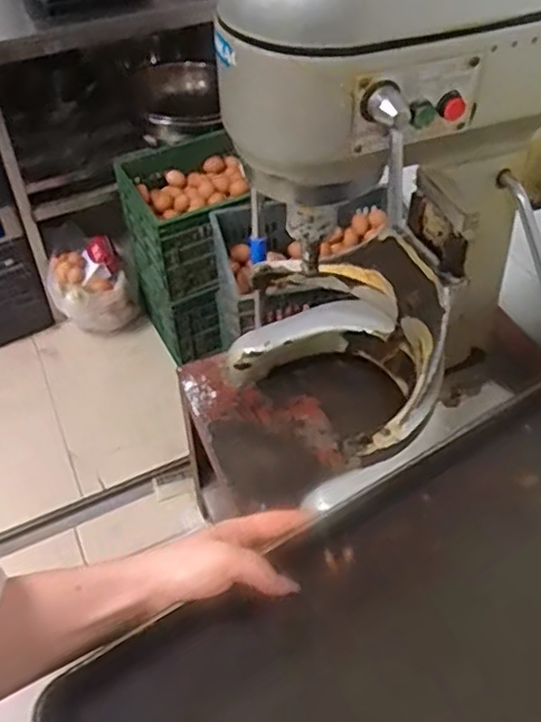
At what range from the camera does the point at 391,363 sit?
1.23 m

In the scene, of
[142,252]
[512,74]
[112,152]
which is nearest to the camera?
[512,74]

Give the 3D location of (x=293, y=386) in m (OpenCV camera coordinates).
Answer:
(0.042, 0.042, 1.265)

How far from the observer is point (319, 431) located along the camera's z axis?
3.980 ft

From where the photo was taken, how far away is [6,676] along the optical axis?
0.47 metres

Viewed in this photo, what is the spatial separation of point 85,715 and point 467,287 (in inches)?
28.03

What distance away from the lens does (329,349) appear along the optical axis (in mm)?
1267

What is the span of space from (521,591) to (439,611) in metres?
0.07

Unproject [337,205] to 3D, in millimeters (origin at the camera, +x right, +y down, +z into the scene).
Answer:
(76, -178, 763)

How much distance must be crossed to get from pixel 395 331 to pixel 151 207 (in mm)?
755

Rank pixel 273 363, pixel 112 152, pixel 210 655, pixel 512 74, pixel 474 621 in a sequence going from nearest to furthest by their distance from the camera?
pixel 210 655
pixel 474 621
pixel 512 74
pixel 273 363
pixel 112 152

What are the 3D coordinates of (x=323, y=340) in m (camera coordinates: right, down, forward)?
(0.097, -0.041, 1.261)

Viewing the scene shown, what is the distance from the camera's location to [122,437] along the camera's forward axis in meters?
1.77

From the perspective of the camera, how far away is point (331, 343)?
4.145 ft

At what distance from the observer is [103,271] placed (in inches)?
71.03

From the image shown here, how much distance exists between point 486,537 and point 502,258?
1.593 ft

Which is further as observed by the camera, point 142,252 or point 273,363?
point 142,252

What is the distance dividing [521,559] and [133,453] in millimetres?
1247

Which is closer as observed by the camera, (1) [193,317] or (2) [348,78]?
(2) [348,78]

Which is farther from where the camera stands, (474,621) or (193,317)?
(193,317)

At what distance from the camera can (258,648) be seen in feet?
1.71

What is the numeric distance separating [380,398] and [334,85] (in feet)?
2.31

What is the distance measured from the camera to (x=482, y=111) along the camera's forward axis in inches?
27.77
